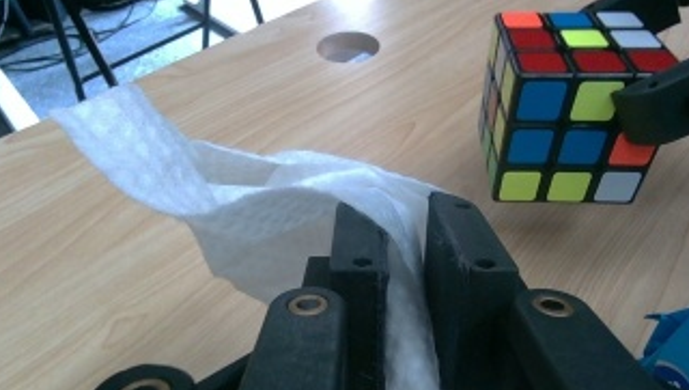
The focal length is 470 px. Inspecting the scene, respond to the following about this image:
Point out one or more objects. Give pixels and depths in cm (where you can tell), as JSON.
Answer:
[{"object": "white wet wipe", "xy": [227, 195]}, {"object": "cube", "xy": [560, 106], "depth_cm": 15.7}]

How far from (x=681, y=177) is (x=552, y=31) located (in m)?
0.145

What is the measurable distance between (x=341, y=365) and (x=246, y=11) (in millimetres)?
1846

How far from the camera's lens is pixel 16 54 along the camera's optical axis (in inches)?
65.31

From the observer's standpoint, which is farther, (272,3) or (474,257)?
(272,3)

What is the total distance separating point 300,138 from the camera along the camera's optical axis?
297mm

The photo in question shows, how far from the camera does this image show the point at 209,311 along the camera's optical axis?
0.212 m

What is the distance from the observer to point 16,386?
0.630 ft

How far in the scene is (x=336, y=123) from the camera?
12.02 inches

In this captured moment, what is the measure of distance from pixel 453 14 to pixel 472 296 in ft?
1.259

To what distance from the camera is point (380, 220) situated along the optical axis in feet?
0.286

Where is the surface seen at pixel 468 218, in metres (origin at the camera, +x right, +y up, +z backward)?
(0.024, -0.005, -0.088)

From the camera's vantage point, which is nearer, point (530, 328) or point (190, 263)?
point (530, 328)

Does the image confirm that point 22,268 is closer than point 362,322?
No

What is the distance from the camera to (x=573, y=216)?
9.41 inches

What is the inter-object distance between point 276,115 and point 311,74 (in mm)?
53

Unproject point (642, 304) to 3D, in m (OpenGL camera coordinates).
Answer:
(0.133, -0.049, -0.200)

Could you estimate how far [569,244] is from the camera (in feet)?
0.743
